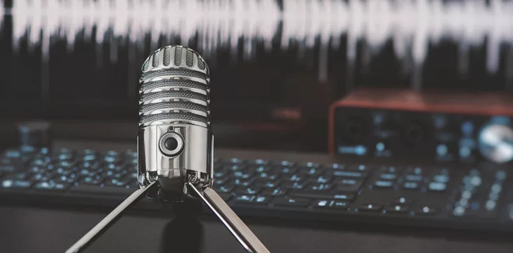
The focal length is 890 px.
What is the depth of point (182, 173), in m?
0.59
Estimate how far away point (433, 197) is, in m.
0.66
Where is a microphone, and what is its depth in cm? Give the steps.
Position in the image: (174, 123)
Opposite edges: (173, 46), (176, 200)
Span in the image = √((176 − 173)² + (200 − 46)²) = 154 px
Real span ≈ 10.2 cm
Depth = focal length × real span ÷ span in the image = 890 × 10.2 ÷ 154 = 58.9 cm
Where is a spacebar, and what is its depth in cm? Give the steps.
Position in the image: (102, 190)
Opposite edges: (69, 189), (135, 190)
Span in the image = √((135 − 69)² + (190 − 189)²) = 66 px
Real span ≈ 5.1 cm
Depth = focal length × real span ÷ span in the image = 890 × 5.1 ÷ 66 = 68.8 cm
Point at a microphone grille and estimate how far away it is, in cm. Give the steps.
Position in the image: (174, 88)
Opposite edges: (173, 123), (176, 45)
Span in the image = √((176 − 173)² + (123 − 45)²) = 78 px
Real span ≈ 5.2 cm
Depth = focal length × real span ÷ span in the image = 890 × 5.2 ÷ 78 = 59.3 cm
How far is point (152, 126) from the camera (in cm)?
59.0
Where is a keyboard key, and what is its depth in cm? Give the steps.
Position in the image: (322, 195)
Opposite edges: (289, 192), (354, 196)
Span in the image = √((354 − 289)² + (196 − 192)²) = 65 px
Real span ≈ 4.9 cm
Depth = focal length × real span ÷ span in the image = 890 × 4.9 ÷ 65 = 67.1 cm
